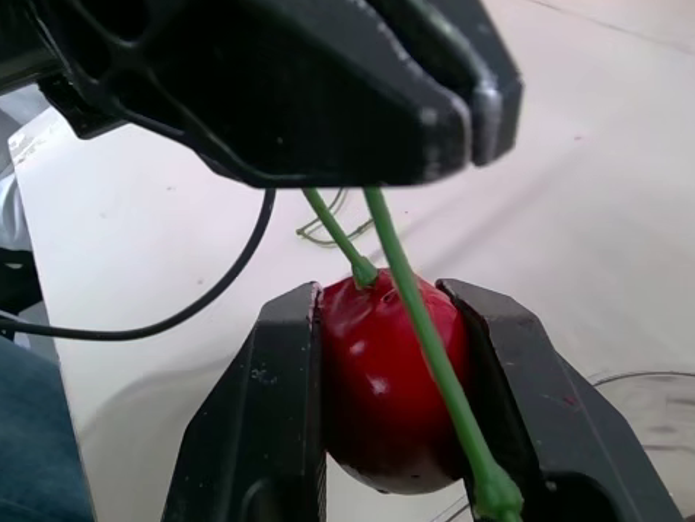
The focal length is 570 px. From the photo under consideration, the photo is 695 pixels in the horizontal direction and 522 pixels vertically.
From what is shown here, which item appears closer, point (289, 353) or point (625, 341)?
point (289, 353)

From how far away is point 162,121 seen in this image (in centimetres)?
7.4

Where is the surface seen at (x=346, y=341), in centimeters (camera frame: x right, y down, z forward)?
(0.0, 1.0, 7.5)

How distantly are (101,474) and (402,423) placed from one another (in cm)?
27.2

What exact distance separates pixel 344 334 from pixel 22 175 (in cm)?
53.5

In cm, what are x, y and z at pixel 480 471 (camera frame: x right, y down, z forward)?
(1.4, 2.2, 6.1)

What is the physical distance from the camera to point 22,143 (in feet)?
1.825

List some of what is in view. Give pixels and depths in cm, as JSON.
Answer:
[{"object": "glossy red cherry", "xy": [373, 392], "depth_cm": 7.1}, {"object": "thin green stem", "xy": [423, 327], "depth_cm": 6.9}]

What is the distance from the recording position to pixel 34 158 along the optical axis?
0.528 metres

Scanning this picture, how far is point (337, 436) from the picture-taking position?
7.7 cm

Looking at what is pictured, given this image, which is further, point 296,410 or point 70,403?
point 70,403

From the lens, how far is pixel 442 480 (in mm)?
76

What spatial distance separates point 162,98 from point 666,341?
0.214m

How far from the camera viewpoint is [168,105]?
69 mm

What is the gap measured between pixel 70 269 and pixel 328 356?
378 millimetres

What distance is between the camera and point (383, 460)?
0.241ft

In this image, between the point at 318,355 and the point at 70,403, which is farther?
the point at 70,403

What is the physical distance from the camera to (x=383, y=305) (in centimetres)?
7.6
